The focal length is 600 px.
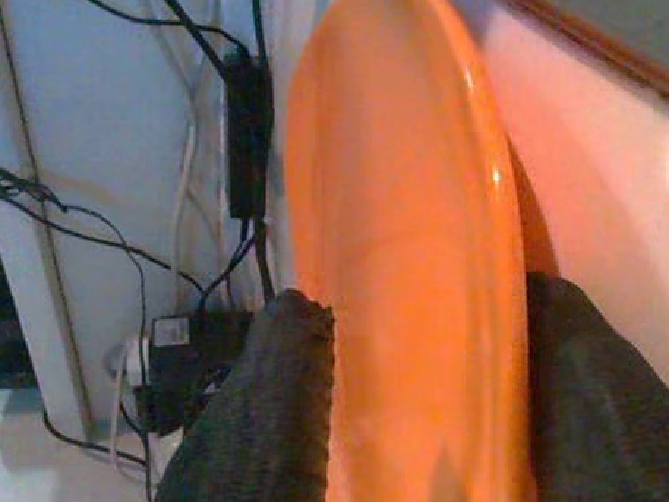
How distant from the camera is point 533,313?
83 millimetres

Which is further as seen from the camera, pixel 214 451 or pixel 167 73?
pixel 167 73

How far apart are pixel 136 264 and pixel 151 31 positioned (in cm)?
23.7

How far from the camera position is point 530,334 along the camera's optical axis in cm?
8.2

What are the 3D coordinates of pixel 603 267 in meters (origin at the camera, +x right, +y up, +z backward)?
(0.039, -0.002, -0.083)

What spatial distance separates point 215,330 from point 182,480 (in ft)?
1.79

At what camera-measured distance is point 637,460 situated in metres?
0.06

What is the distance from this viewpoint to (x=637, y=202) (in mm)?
80

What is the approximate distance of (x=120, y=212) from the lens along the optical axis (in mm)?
564

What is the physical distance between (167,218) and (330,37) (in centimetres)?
40.5

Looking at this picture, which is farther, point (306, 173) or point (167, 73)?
point (167, 73)

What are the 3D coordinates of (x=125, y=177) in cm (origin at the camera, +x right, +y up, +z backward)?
(-18.6, 6.4, -54.1)

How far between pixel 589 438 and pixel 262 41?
42.5cm

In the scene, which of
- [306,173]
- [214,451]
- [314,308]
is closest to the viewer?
[214,451]

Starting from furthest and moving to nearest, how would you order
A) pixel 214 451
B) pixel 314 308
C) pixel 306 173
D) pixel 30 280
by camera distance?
pixel 30 280, pixel 306 173, pixel 314 308, pixel 214 451

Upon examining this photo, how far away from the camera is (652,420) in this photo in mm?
66

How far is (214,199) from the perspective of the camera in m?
0.57

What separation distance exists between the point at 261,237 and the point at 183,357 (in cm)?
15.8

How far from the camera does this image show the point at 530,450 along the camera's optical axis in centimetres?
7.7

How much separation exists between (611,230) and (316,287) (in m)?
0.19

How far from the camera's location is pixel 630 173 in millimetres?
82

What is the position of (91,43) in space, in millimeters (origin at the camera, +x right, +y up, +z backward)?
(-182, 156, -460)
